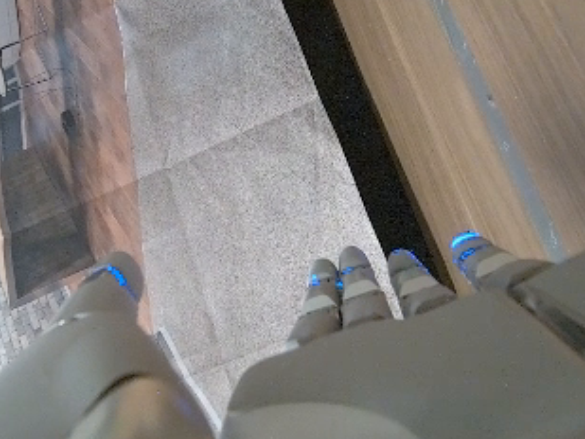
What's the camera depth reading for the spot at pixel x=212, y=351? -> about 45 cm
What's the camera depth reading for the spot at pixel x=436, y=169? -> about 38 cm
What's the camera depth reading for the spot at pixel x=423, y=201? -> about 45 cm
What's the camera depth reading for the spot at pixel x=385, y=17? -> about 37 cm
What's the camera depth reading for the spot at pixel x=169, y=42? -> about 51 cm
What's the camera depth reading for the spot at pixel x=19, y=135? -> about 52 cm
